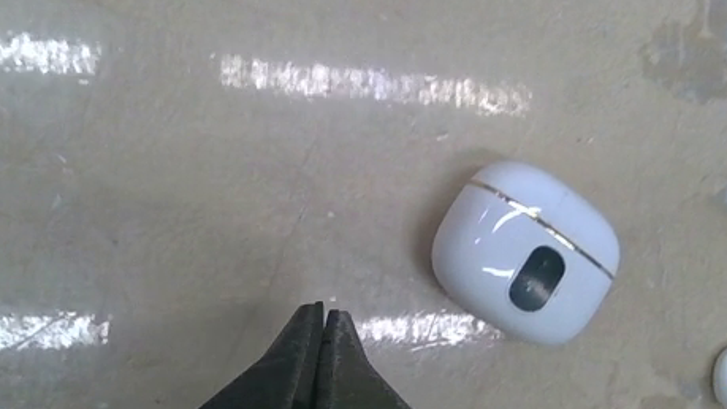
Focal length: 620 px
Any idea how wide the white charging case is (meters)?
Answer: 0.052m or so.
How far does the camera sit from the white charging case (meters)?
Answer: About 0.167m from the camera.
